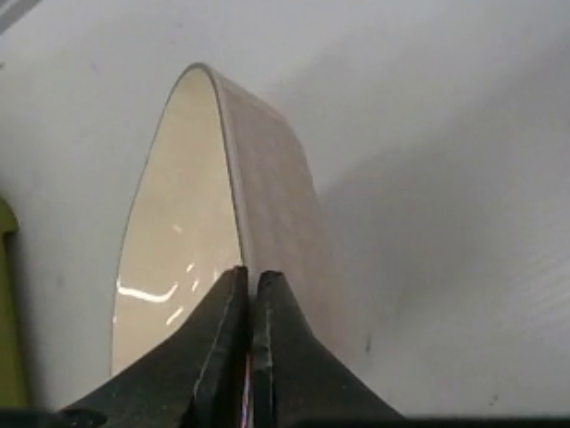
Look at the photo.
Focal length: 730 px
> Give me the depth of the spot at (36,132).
45.2 cm
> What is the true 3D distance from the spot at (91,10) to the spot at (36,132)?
8.3 cm
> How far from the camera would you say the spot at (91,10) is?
44.8 cm
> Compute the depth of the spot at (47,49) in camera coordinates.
45.9 cm
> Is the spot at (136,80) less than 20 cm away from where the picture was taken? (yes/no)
No
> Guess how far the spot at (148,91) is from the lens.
41.7 cm
